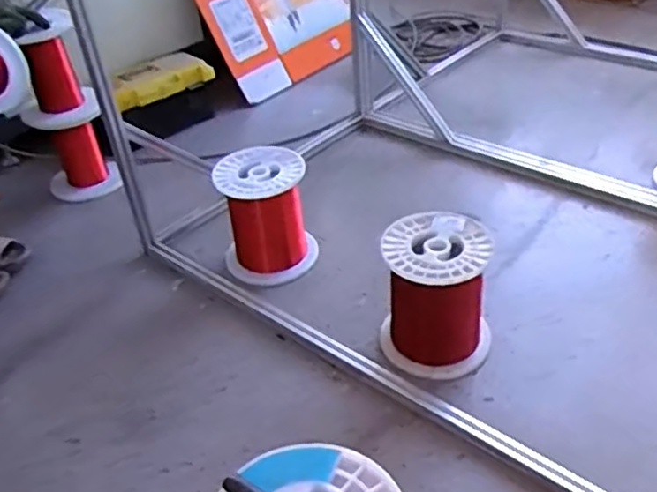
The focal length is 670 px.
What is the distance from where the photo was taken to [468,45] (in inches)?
92.27

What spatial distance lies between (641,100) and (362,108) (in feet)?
2.79

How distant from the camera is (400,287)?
117.9cm

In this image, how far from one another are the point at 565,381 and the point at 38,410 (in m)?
0.97

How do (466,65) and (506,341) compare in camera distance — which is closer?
(506,341)

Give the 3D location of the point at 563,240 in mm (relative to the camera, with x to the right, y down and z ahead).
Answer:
(536, -13, 1523)

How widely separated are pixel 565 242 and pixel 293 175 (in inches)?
25.09

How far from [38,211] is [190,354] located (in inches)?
30.32

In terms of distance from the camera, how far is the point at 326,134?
200.2cm

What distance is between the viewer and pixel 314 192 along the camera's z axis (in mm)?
1795

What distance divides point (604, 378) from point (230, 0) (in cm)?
154.7

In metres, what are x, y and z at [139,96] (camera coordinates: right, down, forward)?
(-0.547, -0.434, 1.951)

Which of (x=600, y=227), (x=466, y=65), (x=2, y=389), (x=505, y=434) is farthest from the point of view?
(x=466, y=65)

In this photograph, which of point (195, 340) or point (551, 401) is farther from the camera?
point (195, 340)

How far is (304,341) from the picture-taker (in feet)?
4.40

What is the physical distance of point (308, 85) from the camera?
225.8cm

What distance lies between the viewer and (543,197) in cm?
164.6

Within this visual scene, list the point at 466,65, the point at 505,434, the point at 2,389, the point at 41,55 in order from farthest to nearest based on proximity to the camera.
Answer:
the point at 466,65, the point at 41,55, the point at 2,389, the point at 505,434

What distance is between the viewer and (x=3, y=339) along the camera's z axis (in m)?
1.42

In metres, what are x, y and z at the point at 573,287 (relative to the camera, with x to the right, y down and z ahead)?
(0.510, 0.087, 1.388)

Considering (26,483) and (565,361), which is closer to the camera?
(26,483)

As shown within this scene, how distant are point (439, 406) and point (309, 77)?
145.8cm

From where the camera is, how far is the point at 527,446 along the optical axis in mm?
1094
